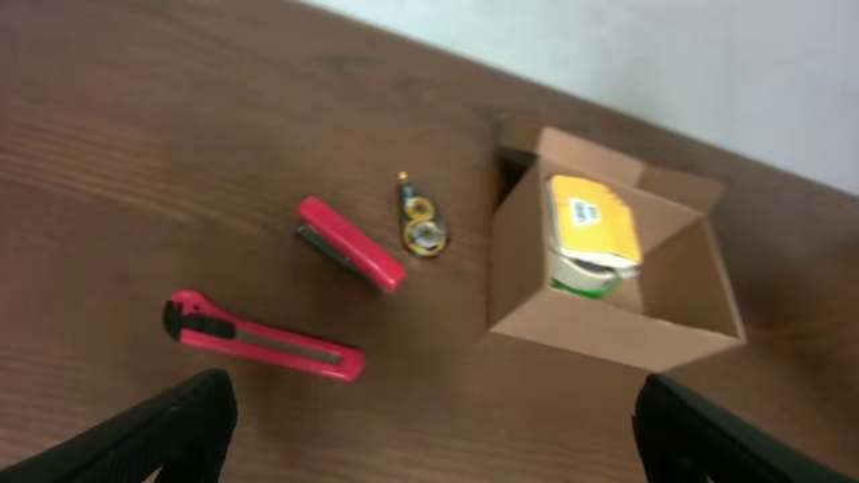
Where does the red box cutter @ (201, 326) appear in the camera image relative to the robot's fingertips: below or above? above
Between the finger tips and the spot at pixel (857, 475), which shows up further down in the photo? the spot at pixel (857, 475)
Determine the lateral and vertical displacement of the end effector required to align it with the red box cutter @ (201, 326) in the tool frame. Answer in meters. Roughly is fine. 0.16m to the left; 0.11m down
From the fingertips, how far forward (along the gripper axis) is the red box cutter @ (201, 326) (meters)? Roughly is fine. ~0.17m
